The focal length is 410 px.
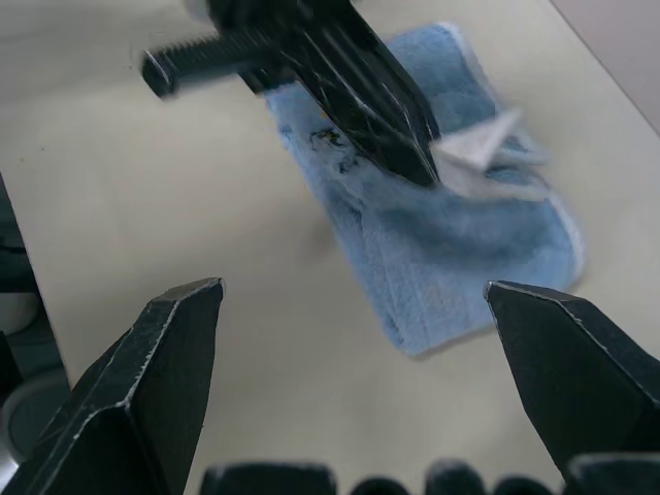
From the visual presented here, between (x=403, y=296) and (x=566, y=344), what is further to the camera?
(x=403, y=296)

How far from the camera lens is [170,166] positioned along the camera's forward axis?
23.6cm

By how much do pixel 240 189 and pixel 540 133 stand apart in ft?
0.625

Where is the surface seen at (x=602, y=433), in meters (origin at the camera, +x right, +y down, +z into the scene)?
(0.044, 0.030, 0.065)

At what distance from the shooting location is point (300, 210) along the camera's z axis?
23.4 centimetres

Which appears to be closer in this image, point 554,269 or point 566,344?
point 566,344

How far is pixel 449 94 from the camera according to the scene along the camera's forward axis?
0.846 ft

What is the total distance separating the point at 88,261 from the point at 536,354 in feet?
0.720

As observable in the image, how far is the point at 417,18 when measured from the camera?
27.3cm

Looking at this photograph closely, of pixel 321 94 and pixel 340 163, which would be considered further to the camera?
pixel 340 163

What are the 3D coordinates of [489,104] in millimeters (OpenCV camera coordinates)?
(104, -91, 259)

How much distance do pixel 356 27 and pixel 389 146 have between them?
4.6 centimetres

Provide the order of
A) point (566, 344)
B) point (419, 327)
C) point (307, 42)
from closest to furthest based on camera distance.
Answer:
point (566, 344) → point (307, 42) → point (419, 327)

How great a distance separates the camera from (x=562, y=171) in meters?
0.251

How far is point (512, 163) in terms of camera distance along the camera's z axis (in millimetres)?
238

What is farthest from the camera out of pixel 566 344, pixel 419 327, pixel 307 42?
pixel 419 327

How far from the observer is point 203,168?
23.8 cm

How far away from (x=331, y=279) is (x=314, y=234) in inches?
1.09

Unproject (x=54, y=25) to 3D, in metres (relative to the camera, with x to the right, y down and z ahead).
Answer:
(-0.172, -0.141, 0.256)

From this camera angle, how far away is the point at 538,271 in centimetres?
23.2

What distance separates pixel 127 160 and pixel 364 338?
0.169 meters

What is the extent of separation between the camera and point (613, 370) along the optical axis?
0.205 feet

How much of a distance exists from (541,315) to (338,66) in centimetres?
11.0
